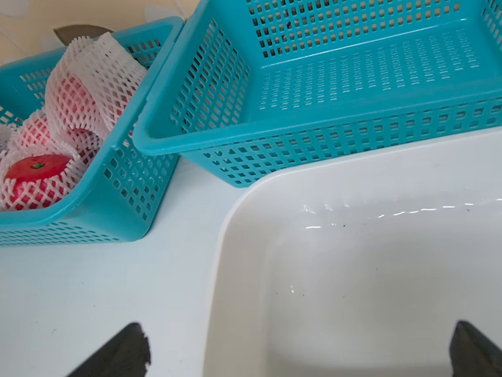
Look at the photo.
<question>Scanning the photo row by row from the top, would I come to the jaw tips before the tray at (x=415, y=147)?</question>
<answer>No.</answer>
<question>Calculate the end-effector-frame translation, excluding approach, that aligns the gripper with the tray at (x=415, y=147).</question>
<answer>8.2 cm right and 0.8 cm up.</answer>
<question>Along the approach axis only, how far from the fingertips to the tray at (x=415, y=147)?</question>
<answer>~12.8 cm.</answer>
